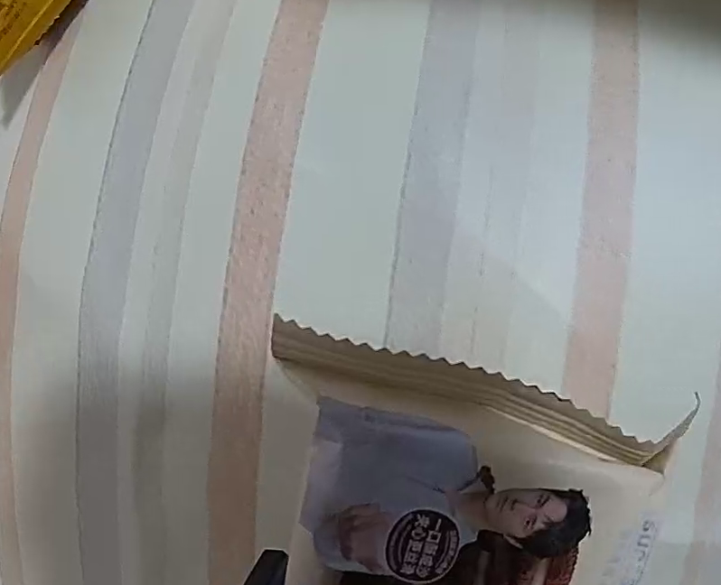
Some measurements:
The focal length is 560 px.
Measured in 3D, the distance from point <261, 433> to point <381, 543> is 6.5 cm.
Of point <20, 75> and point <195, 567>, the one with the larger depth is point <20, 75>.
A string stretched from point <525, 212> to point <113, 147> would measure 11.7 cm.
